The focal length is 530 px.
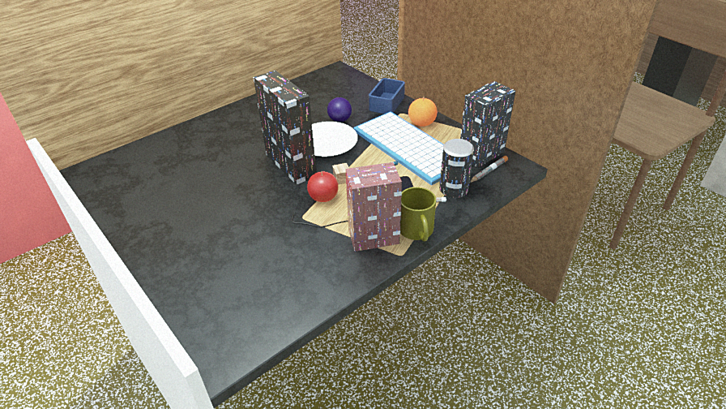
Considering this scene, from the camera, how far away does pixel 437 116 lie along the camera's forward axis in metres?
1.466

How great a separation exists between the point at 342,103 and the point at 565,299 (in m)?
1.108

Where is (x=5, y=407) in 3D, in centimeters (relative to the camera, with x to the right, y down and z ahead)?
(-110.2, 62.5, 163.0)

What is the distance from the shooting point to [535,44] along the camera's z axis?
1479mm

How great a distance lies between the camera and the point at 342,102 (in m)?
1.409

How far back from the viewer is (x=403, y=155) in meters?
1.299

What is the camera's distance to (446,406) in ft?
5.259

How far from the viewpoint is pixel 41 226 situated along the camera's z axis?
2.127 metres

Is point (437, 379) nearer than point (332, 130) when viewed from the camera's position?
No

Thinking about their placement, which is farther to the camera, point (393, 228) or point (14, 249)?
point (14, 249)

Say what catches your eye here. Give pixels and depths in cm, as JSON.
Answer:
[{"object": "tray", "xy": [386, 92], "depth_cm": 156.6}, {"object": "block", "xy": [340, 173], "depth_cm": 122.3}, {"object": "mug", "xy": [417, 219], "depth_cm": 106.1}, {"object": "box", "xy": [286, 126], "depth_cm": 115.2}]

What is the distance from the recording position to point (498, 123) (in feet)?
4.073

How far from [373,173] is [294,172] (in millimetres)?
282

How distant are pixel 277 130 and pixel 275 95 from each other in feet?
0.316

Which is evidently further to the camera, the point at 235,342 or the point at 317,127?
the point at 317,127

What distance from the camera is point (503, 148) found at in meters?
1.319

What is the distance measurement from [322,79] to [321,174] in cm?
57.2

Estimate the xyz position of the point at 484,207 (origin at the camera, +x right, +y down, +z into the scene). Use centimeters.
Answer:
(26.9, 0.6, 117.4)
